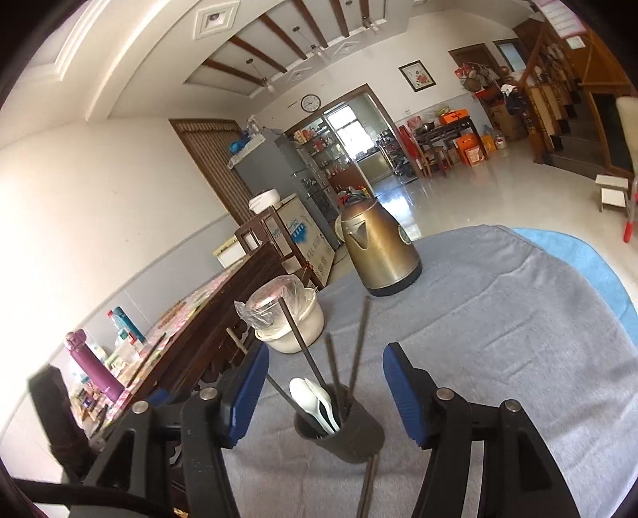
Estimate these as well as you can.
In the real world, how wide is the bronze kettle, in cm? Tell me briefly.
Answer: Approximately 13.8cm.
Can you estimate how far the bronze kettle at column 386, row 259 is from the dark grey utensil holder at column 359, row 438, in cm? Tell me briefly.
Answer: roughly 37.2cm
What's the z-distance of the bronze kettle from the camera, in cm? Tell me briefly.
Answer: It's roughly 51.9cm from the lens.
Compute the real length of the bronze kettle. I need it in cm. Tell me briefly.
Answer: Around 22.3cm, longest side.
